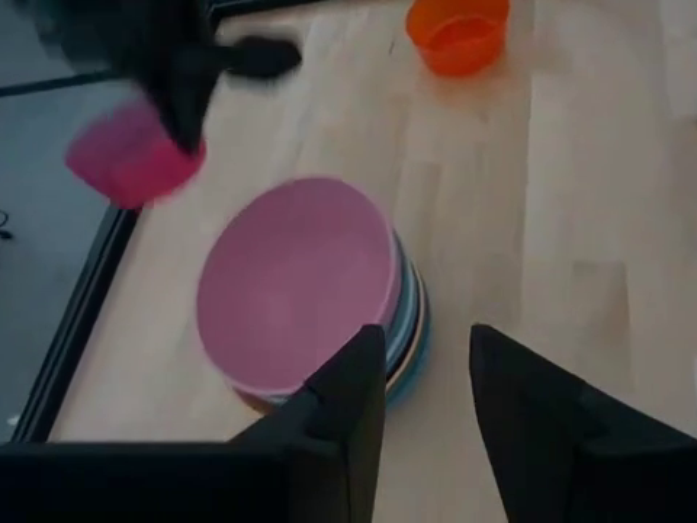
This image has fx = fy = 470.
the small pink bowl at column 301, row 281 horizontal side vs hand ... left
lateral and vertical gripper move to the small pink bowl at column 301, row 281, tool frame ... left by 8 centimeters, down by 7 centimeters
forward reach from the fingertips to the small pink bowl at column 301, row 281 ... 22 centimeters
